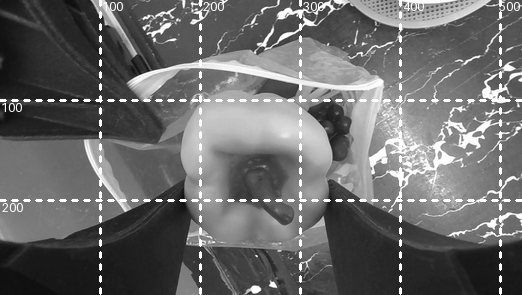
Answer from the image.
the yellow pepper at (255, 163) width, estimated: 6 cm
